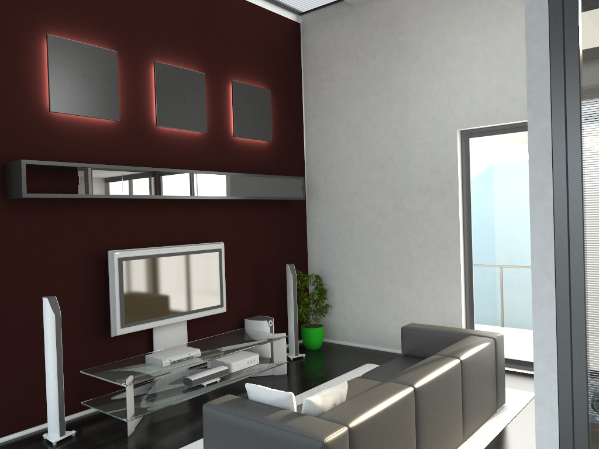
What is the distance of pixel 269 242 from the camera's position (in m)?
6.79

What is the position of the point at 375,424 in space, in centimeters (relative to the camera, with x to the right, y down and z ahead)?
(43, 112, 290)

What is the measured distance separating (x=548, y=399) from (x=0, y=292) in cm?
431

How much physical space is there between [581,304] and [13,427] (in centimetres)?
462

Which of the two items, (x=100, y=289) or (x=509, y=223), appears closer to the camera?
(x=100, y=289)

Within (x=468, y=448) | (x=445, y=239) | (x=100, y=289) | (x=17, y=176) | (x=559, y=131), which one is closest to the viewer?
(x=559, y=131)

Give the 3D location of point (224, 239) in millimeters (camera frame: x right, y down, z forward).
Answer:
(-889, 178, 6184)

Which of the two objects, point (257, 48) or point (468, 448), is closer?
point (468, 448)

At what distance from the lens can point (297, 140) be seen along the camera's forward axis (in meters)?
7.27

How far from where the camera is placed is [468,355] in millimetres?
3996

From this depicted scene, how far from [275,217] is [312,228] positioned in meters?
0.70

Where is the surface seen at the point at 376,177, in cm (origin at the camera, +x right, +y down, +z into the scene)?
(99, -61, 667)

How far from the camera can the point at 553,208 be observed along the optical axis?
1.16 meters

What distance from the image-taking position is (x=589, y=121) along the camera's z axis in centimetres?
112

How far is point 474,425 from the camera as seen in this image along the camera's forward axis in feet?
13.2

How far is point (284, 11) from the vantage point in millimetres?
7101

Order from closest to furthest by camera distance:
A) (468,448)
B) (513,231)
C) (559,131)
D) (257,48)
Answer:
(559,131), (468,448), (513,231), (257,48)

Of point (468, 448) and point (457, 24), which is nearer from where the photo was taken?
point (468, 448)

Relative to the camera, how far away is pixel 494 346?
4.44 m

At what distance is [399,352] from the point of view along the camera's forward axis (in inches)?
256

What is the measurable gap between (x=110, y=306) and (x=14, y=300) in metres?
0.82

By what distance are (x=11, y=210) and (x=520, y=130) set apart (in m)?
5.06

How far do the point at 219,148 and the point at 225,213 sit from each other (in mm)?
779
